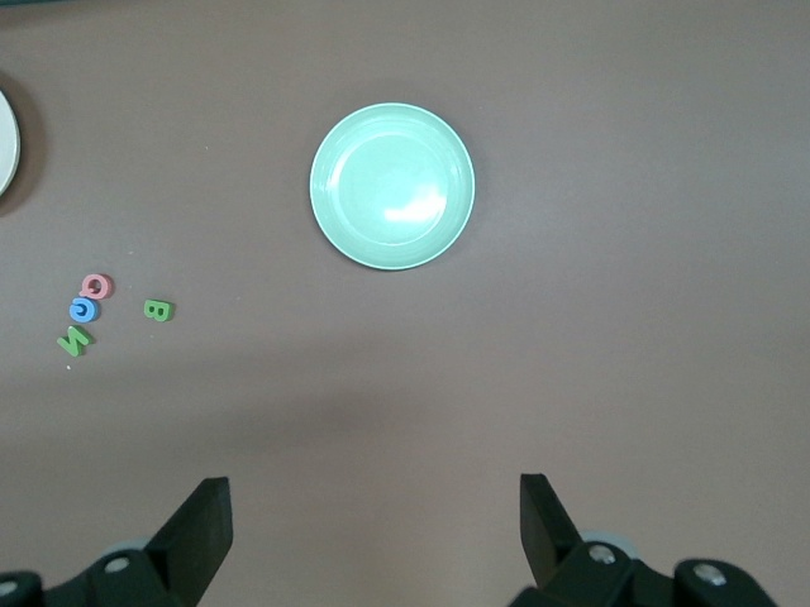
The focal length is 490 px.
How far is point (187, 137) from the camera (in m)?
0.607
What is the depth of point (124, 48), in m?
0.599
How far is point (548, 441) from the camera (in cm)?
63.3
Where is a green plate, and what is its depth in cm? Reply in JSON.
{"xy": [392, 180], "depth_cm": 60.5}
